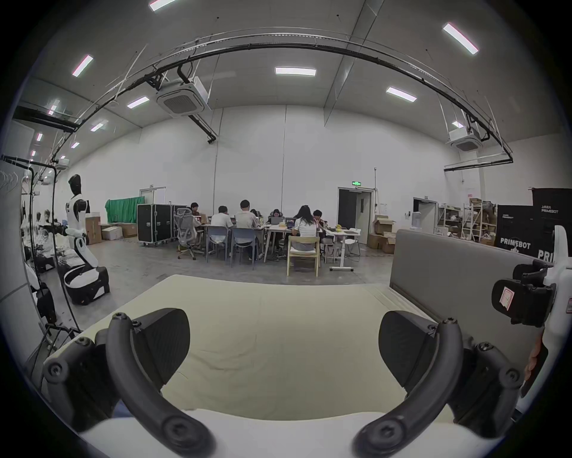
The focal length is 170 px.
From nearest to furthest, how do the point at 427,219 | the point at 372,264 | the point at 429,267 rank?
1. the point at 429,267
2. the point at 372,264
3. the point at 427,219

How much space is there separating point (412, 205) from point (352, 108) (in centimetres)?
479.5

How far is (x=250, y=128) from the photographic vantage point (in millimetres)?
5635

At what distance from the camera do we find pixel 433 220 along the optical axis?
20.628 feet

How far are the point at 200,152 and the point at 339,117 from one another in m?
5.69

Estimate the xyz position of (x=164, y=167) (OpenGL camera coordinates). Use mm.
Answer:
(-5155, 2636, -5691)

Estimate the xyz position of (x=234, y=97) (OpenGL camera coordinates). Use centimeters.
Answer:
(-193.5, 494.4, -489.6)

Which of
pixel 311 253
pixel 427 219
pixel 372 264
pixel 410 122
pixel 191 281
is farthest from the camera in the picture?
pixel 427 219

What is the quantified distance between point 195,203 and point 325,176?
4.49 meters

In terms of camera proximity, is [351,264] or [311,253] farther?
[351,264]

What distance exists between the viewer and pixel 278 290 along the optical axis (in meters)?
1.25

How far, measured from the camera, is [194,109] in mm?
2693

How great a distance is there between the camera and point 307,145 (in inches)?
225.92

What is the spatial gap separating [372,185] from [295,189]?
304.4 centimetres

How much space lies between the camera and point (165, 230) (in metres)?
4.57

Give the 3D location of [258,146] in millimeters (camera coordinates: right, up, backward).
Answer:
(-1037, 3064, -5711)

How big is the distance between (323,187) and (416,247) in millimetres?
5182

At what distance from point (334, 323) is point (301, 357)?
0.32m

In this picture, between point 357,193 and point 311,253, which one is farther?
point 357,193

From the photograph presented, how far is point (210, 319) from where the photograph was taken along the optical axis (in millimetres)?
797

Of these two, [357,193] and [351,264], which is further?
[357,193]

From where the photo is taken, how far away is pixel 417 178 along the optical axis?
5.89 meters

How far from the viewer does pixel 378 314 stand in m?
0.87
